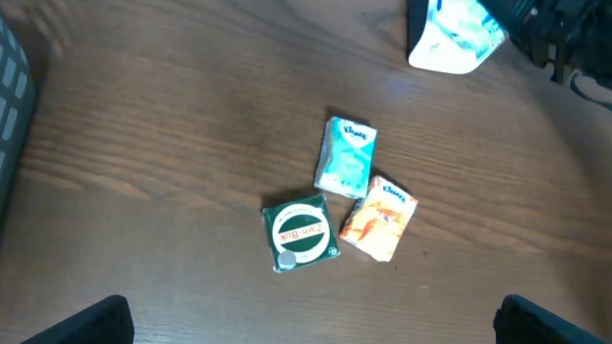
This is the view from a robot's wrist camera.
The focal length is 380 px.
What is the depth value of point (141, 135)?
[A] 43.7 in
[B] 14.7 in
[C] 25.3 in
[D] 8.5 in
B
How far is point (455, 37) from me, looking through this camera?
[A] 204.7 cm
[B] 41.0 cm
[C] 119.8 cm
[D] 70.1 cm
B
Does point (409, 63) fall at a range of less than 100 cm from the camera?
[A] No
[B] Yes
B
